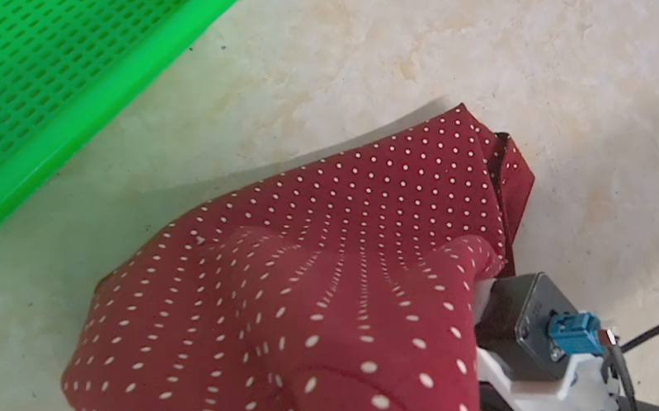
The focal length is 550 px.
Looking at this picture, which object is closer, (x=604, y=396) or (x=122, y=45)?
(x=604, y=396)

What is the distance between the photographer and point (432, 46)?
478 millimetres

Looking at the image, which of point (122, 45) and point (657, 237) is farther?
point (657, 237)

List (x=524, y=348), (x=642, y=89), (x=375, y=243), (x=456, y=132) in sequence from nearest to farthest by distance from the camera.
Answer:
1. (x=524, y=348)
2. (x=375, y=243)
3. (x=456, y=132)
4. (x=642, y=89)

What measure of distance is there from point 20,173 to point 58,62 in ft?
0.429

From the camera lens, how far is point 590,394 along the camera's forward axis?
0.229 meters

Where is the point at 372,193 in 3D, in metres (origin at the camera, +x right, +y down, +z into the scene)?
(0.032, -0.007, 0.387)

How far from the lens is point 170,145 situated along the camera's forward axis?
0.390 m

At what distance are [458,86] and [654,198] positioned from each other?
0.215 metres

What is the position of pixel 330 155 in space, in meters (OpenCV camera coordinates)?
(0.003, -0.035, 0.420)

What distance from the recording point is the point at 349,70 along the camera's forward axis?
448 millimetres

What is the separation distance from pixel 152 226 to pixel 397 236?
0.527 feet

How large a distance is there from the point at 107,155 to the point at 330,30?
7.62 inches

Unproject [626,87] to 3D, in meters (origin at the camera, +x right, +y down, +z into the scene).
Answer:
(0.300, -0.111, 0.530)

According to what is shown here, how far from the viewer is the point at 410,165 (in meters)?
0.404

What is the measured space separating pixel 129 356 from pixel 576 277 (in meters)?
0.353

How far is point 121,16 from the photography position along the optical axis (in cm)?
39.8

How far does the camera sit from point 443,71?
0.473 metres

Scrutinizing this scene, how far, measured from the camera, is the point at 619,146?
50.3cm

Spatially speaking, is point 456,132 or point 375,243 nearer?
point 375,243

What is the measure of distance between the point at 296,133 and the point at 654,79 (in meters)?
0.389

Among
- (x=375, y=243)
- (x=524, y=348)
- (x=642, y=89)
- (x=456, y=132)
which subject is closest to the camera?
(x=524, y=348)

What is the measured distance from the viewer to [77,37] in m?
0.387
